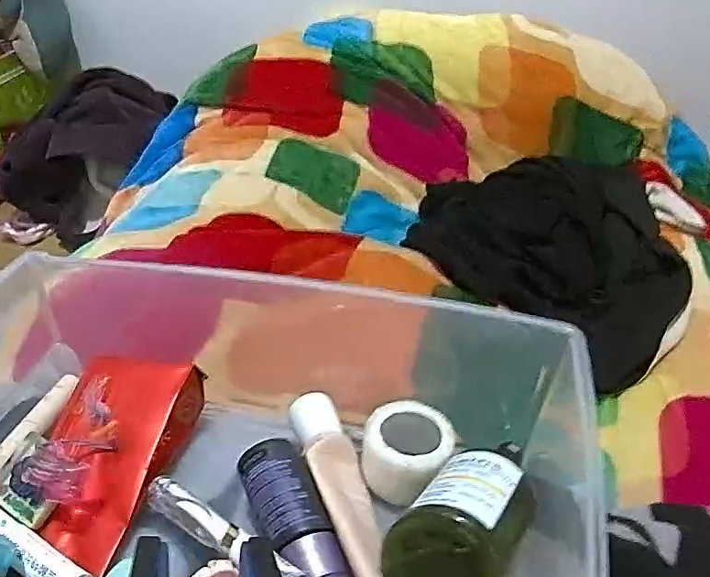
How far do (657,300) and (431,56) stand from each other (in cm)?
43.1

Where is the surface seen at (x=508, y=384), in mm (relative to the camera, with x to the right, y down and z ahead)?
(64, 35, 224)

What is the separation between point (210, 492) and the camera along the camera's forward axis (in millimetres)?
218

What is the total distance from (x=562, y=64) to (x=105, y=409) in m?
0.731

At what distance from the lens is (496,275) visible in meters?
0.508

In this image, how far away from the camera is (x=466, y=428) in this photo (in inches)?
9.39

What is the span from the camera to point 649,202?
0.630m

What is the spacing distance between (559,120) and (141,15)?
4.467 ft

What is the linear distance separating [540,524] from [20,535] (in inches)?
7.62

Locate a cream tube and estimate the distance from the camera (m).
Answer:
[345,506], 0.190 m

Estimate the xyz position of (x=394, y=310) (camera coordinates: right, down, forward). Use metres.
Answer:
(0.015, 0.008, 0.220)

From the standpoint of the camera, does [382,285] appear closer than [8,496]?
No

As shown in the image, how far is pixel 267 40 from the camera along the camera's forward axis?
2.576 ft

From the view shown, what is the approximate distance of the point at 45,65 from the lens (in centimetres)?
147.4

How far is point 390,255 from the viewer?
0.484m

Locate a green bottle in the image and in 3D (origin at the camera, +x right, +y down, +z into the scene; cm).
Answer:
[469, 534], at (3.6, 6.8, 15.1)

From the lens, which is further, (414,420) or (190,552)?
(414,420)

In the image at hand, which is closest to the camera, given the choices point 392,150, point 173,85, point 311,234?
point 311,234

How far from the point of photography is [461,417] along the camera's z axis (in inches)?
9.32

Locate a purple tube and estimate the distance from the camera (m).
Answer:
(290, 511), 0.183 m
